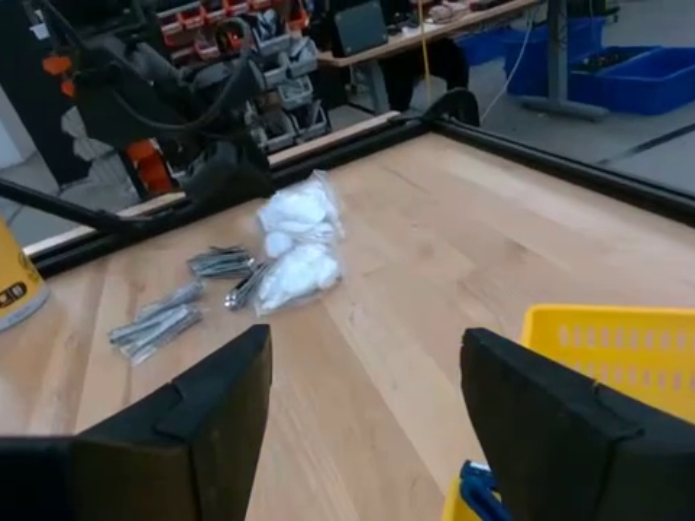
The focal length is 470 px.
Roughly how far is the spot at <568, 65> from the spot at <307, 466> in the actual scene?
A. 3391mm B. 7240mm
A
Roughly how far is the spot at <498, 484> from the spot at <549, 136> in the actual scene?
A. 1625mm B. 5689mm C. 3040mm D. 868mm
C
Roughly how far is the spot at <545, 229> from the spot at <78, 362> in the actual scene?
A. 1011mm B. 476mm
B
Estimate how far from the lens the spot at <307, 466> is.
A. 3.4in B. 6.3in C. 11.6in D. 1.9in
C
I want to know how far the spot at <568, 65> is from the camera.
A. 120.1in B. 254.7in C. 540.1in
A
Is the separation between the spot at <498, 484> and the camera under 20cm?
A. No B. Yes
B
